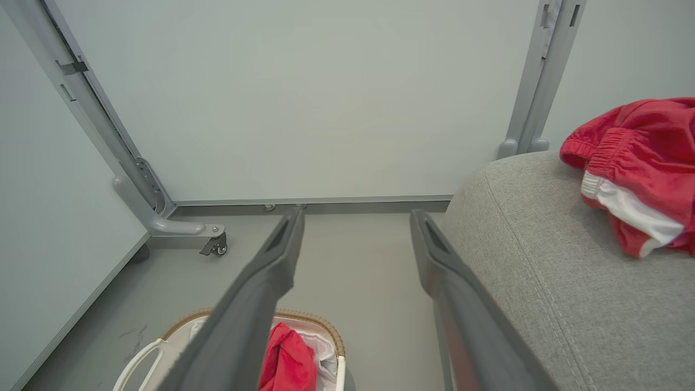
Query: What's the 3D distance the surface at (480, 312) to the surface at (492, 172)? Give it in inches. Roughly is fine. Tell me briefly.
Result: Just about 13 inches.
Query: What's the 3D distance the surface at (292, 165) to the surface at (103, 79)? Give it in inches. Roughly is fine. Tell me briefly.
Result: Just about 19 inches.
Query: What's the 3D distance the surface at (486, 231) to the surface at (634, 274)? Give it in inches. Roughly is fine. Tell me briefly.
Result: Just about 5 inches.
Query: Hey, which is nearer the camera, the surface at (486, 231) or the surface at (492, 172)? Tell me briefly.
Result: The surface at (486, 231), by the look of it.
